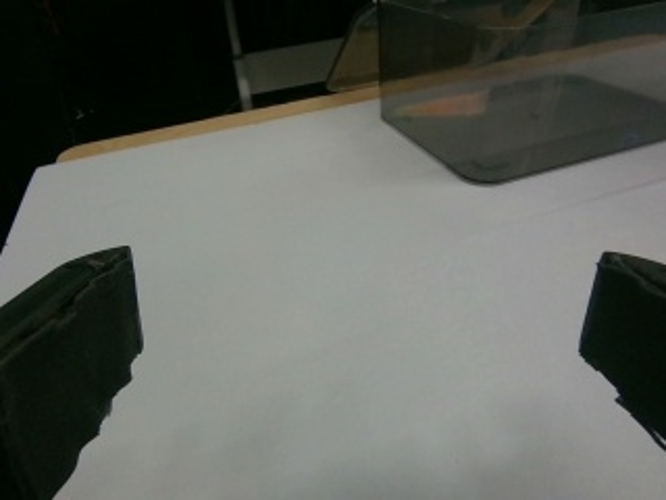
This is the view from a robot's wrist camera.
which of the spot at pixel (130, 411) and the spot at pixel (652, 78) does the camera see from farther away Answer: The spot at pixel (652, 78).
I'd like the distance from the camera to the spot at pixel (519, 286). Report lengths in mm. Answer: 230 millimetres.
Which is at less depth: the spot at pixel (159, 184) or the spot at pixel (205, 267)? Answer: The spot at pixel (205, 267).
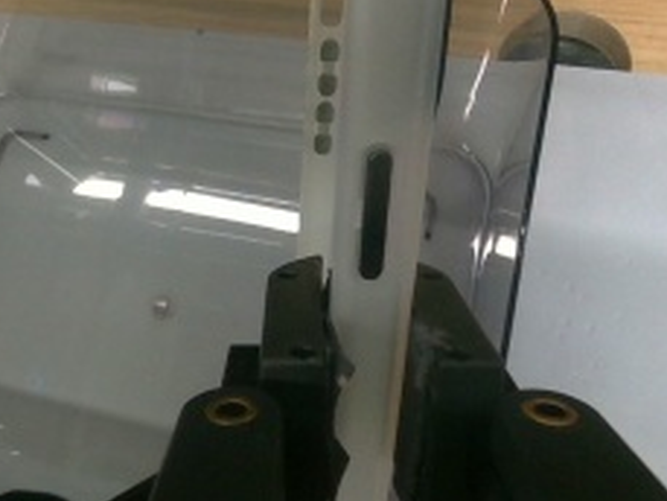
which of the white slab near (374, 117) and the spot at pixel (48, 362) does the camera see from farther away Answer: The spot at pixel (48, 362).
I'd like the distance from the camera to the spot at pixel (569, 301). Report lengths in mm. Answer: 225 millimetres.
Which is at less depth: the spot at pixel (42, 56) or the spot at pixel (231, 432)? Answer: The spot at pixel (231, 432).
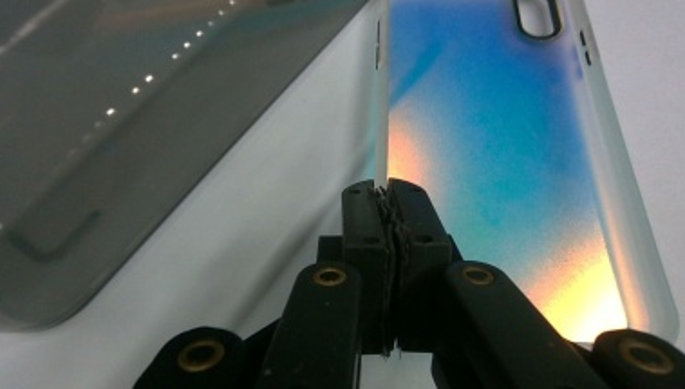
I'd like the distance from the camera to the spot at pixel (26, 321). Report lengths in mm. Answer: 118 millimetres.
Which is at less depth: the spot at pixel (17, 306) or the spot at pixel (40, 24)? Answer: The spot at pixel (17, 306).
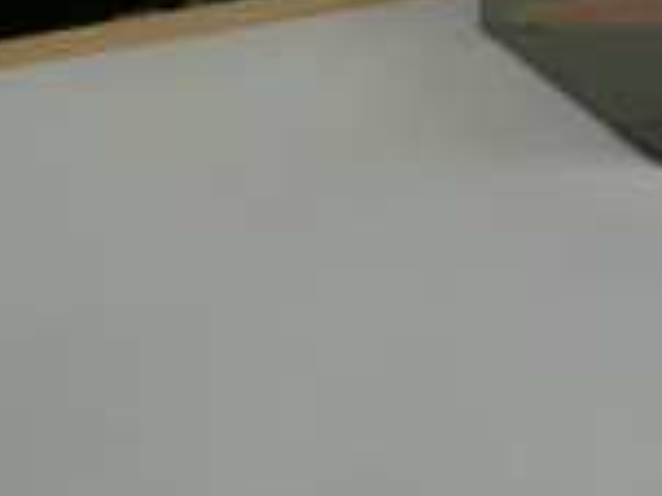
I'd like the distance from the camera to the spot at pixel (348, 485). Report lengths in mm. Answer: 214 millimetres.
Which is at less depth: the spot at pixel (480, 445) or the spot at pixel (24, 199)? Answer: The spot at pixel (480, 445).
